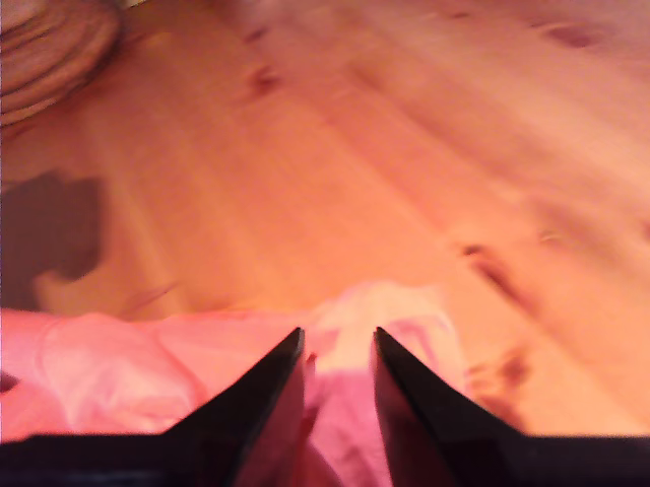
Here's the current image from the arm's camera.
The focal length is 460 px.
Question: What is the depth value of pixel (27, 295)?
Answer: Roughly 10.9 inches from the viewpoint.

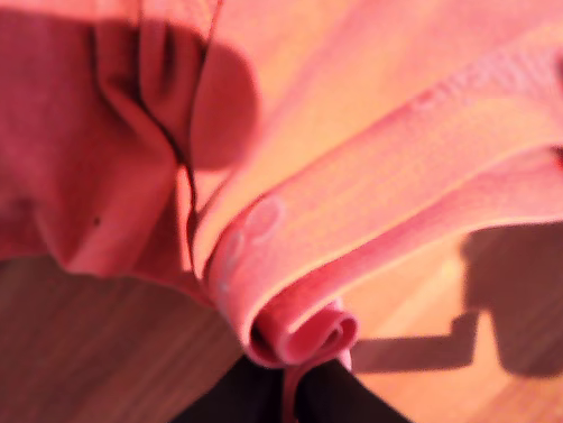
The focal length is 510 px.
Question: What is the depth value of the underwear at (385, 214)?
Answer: Roughly 3.9 inches from the viewpoint.

